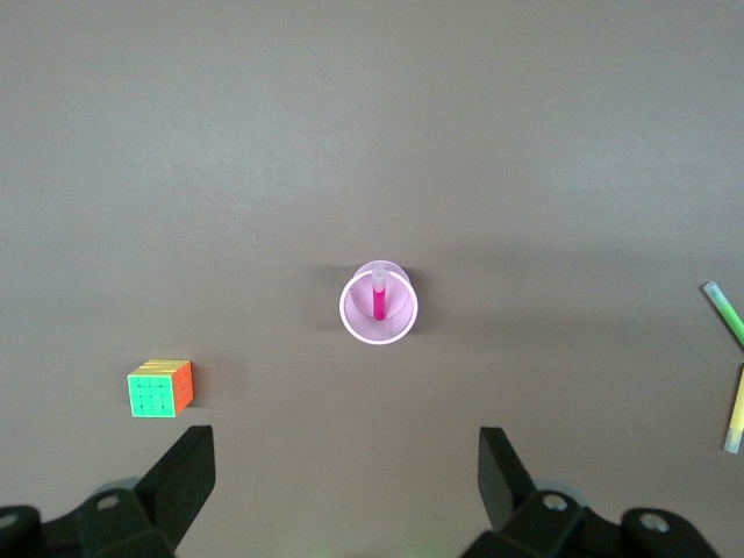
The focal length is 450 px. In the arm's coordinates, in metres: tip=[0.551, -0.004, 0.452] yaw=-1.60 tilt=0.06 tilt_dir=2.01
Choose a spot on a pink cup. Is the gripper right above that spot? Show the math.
Pink cup: at (350, 324)
Where the gripper would land: (384, 296)
Gap right in the picture ≈ -0.040 m
Gap up in the picture ≈ -0.028 m
Picture right, in the arm's axes = (cos(yaw), sin(yaw)) = (cos(-1.60), sin(-1.60)) = (-0.029, -1.000)
Picture up, in the arm's axes = (-sin(yaw), cos(yaw)) = (1.000, -0.029)
Move = gap right × picture right + gap up × picture up = -0.040 × (-0.029, -1.000) + (-0.028) × (1.000, -0.029) = (-0.027, 0.041) m
Goal = tip + move = (0.551, -0.004) + (-0.027, 0.041) = (0.524, 0.037) m
Length of the move = √((-0.027)² + 0.041²) = 0.049 m
Lined up (within 0.02 m)? 0.049 ≥ 0.02, so no
